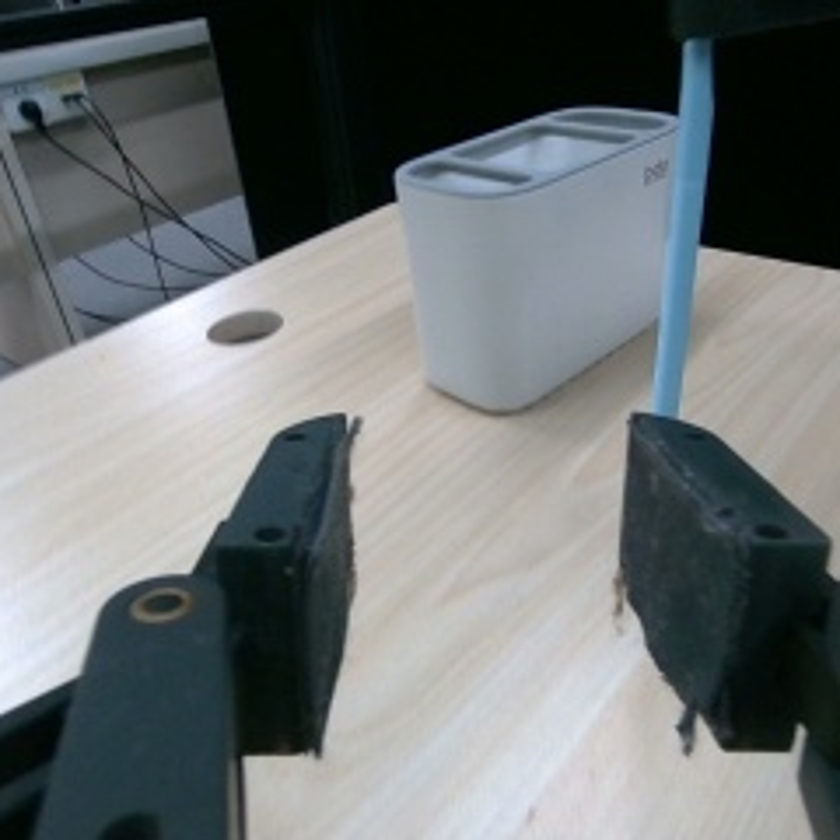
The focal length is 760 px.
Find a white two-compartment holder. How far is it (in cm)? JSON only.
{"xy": [537, 201], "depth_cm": 31.6}
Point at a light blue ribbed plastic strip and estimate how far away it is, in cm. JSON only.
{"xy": [694, 120], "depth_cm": 16.9}
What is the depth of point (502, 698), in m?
0.24
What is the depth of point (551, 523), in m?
0.31
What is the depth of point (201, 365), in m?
0.45
